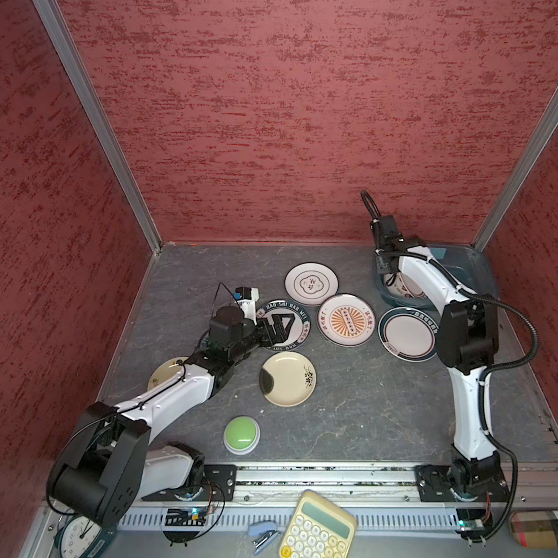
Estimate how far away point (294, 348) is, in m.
0.96
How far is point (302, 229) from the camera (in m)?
1.24
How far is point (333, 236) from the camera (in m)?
1.26
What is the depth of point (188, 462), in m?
0.63
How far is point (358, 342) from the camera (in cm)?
97.2
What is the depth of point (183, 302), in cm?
108.1
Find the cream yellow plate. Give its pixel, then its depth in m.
(295, 377), 0.917 m
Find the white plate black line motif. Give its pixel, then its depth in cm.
(311, 282), 112.6 cm
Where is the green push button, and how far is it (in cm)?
(242, 434), 80.1 cm
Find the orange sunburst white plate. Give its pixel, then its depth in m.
(343, 318), 1.036 m
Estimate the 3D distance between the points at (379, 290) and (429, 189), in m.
0.38
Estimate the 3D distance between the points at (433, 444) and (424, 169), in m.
0.77
